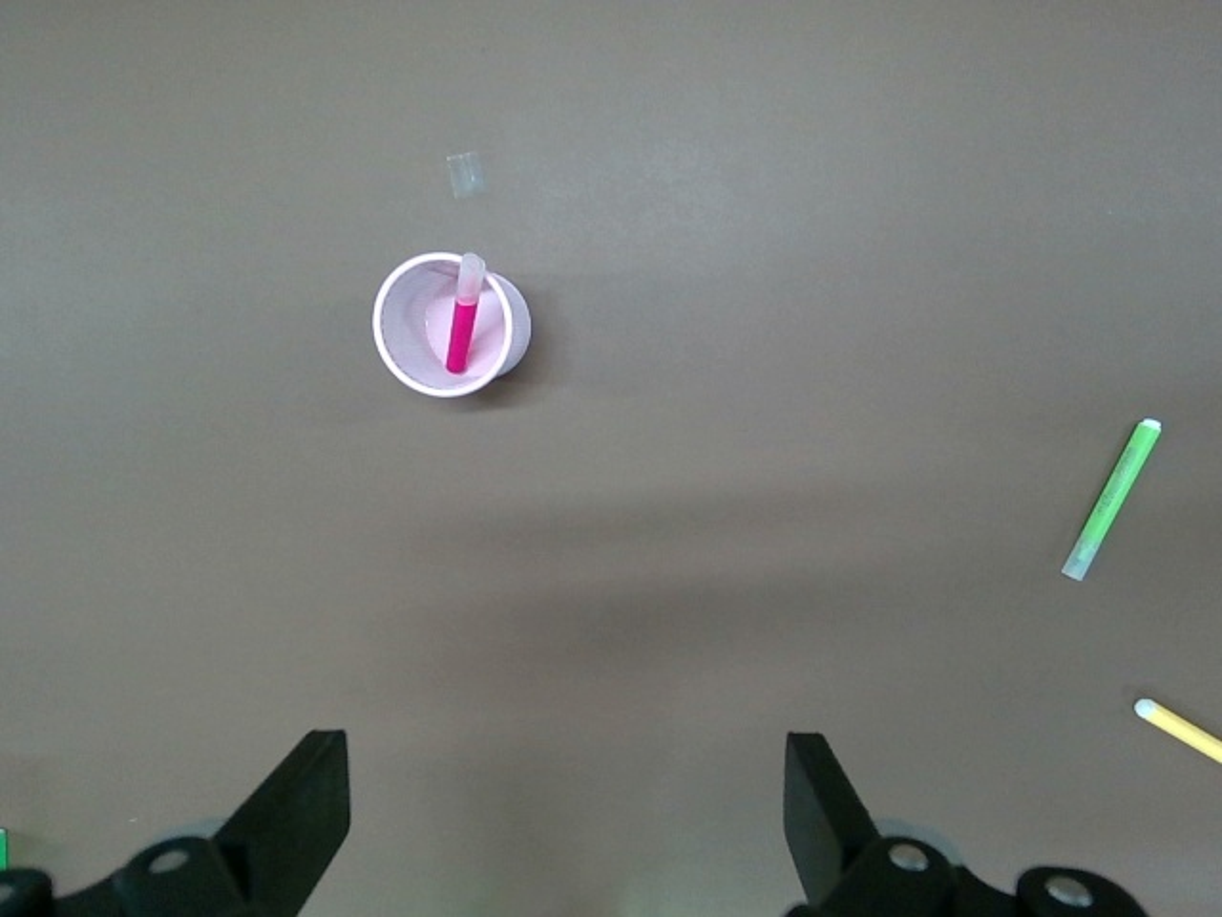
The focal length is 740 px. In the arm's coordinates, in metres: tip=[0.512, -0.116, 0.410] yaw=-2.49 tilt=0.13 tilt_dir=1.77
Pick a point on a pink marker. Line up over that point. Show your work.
Pink marker: at (472, 266)
Where the gripper would land: (634, 435)
Offset right in the image ≈ -0.092 m
Offset up in the image ≈ 0.123 m
Image right, in the arm's axes = (cos(yaw), sin(yaw)) = (cos(-2.49), sin(-2.49)) = (-0.795, -0.606)
Image up, in the arm's axes = (-sin(yaw), cos(yaw)) = (0.606, -0.795)
Move = offset right * image right + offset up * image up = -0.092 * (-0.795, -0.606) + 0.123 * (0.606, -0.795) = (0.148, -0.042) m
Goal = tip + move = (0.512, -0.116) + (0.148, -0.042) = (0.660, -0.158) m
Length of the move = sqrt(0.148^2 + (-0.042)^2) = 0.154 m
Already lined up (within 0.02 m)? 0.154 >= 0.02, so no
